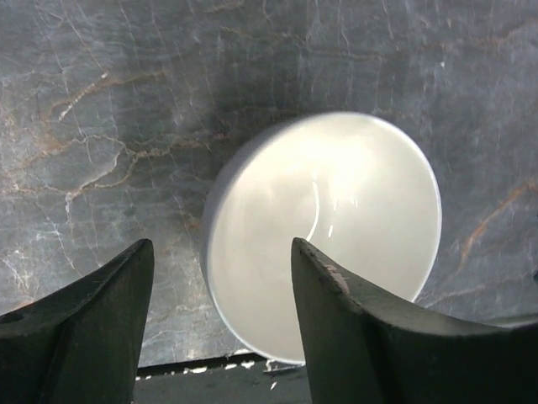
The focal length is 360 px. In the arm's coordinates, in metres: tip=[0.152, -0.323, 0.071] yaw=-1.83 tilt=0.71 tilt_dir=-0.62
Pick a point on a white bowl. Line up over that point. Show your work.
White bowl: at (329, 183)
Spot straight below the gripper: (220, 248)
Gap right in the image ~ 0.083 m
Gap up in the image ~ 0.016 m
Image right, in the arm's axes = (cos(yaw), sin(yaw)) = (cos(-1.83), sin(-1.83)) = (-0.256, -0.967)
Image up, in the arm's axes = (-sin(yaw), cos(yaw)) = (0.967, -0.256)
Move = gap right * image right + gap up * image up = 0.083 * (-0.256, -0.967) + 0.016 * (0.967, -0.256) = (-0.006, -0.084) m
Target = tip + move = (0.152, -0.323) + (-0.006, -0.084) = (0.146, -0.407) m
Distance to move = sqrt((-0.006)**2 + (-0.084)**2) = 0.084 m
Lined up before the move (within 0.02 m)? 0.084 >= 0.02, so no
